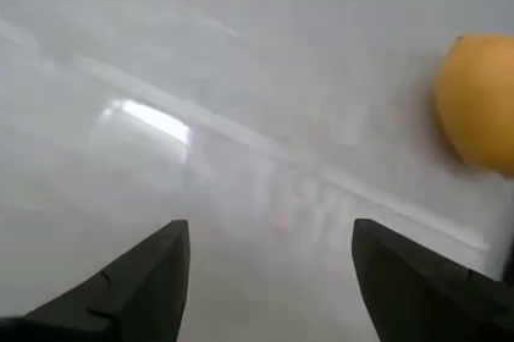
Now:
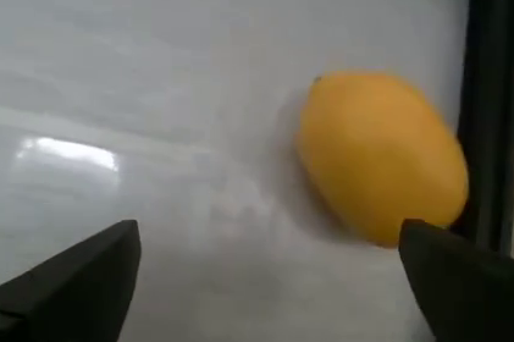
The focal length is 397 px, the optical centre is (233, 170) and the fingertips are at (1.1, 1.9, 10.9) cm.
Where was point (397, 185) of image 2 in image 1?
[512, 118]
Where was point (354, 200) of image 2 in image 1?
[474, 130]
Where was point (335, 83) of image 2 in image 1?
[475, 42]
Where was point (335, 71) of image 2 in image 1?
[474, 33]
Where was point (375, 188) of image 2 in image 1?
[495, 123]
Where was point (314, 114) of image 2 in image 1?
[455, 62]
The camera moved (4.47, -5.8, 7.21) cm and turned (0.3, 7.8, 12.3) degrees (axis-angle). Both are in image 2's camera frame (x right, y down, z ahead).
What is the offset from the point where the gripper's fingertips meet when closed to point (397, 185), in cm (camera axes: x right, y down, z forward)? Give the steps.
Match in image 1: (512, 118)
Lens distortion: small
Without the rotation = (512, 118) rotated by (-0.3, -7.8, -12.3) degrees = (423, 76)
Parallax in y = 76 − 185 = -109 px
Pixels from centre = 76 − 170 = -94 px
Depth = (focal length × move down − pixels from centre × move ahead) ÷ parallax = (397 × (-5.8) − (-94) × 7.21) ÷ (-109) = (-2302.6 − (-677.74)) ÷ (-109) = -1624.86 ÷ (-109) = 14.9 cm
Right of the camera = (x − centre x) × depth ÷ focal length = (397 − 233) × 14.9 ÷ 397 = 6.2 cm
Down from the camera = (y − centre y) × depth ÷ focal length = (185 − 170) × 14.9 ÷ 397 = 0.6 cm
From the fingertips = (right, down, depth) − fingertips = (6.2, 0.6, 14.9) − (1.1, 1.9, 10.9) = (5.1, -1.3, 4.0) cm
Between the fingers? no
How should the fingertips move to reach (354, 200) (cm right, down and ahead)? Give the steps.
Match in image 1: (474, 130)
Lens distortion: small
Without the rotation = (474, 130) rotated by (-0.3, -7.8, -12.3) degrees = (393, 93)
Parallax in y = 93 − 200 = -107 px
Pixels from centre = 93 − 170 = -77 px
Depth = (focal length × move down − pixels from centre × move ahead) ÷ parallax = (397 × (-5.8) − (-77) × 7.21) ÷ (-107) = (-2302.6 − (-555.17)) ÷ (-107) = -1747.43 ÷ (-107) = 16.3 cm
Right of the camera = (x − centre x) × depth ÷ focal length = (354 − 233) × 16.3 ÷ 397 = 5.0 cm
Down from the camera = (y − centre y) × depth ÷ focal length = (200 − 170) × 16.3 ÷ 397 = 1.2 cm
From the fingertips = (right, down, depth) − fingertips = (5.0, 1.2, 16.3) − (1.1, 1.9, 10.9) = (3.9, -0.7, 5.4) cm
Between the fingers? no
